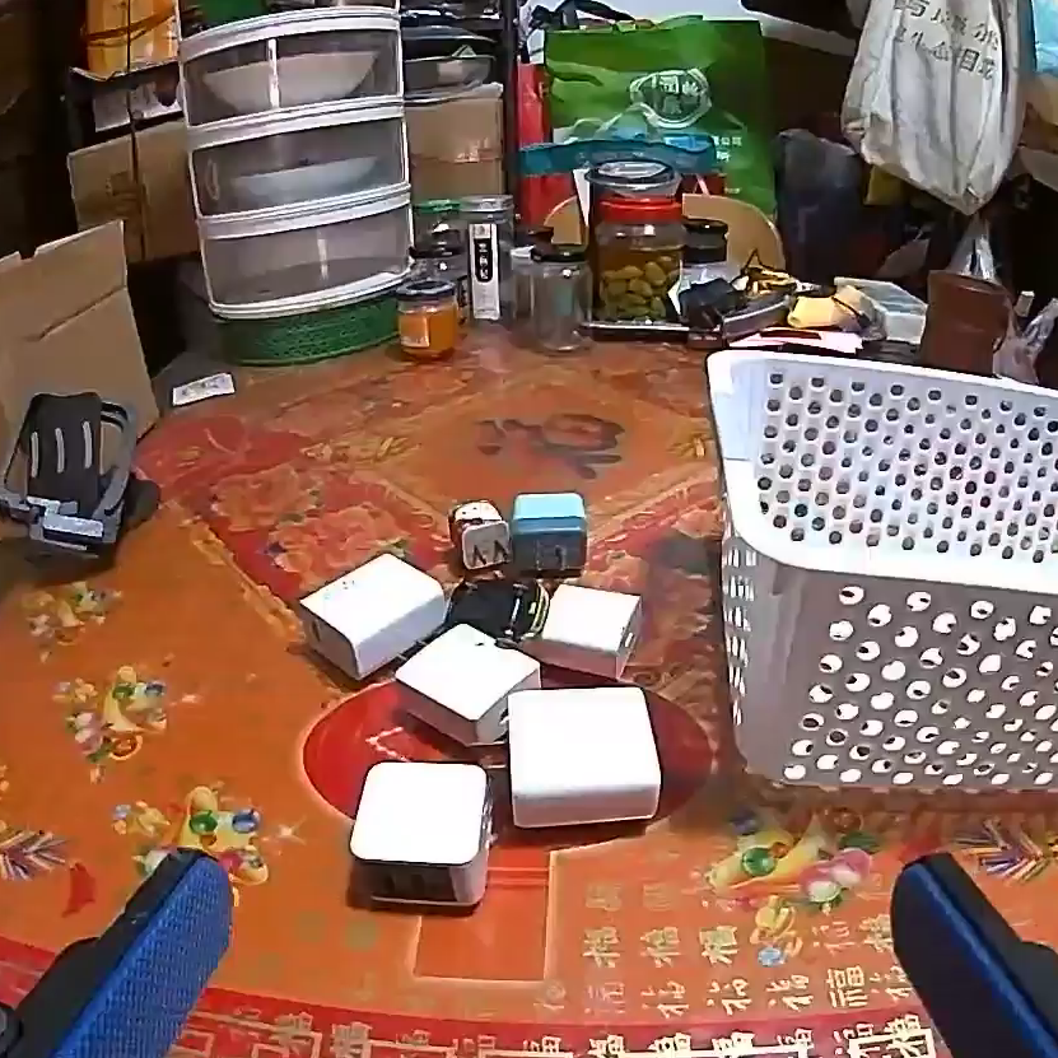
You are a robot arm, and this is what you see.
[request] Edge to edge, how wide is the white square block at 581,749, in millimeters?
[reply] 57
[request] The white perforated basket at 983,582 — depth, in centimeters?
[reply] 22.5
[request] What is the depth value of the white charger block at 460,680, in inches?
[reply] 13.5
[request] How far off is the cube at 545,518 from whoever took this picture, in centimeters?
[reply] 44.6
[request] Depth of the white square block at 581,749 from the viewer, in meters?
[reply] 0.302
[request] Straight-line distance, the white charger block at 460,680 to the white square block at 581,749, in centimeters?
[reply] 7.1
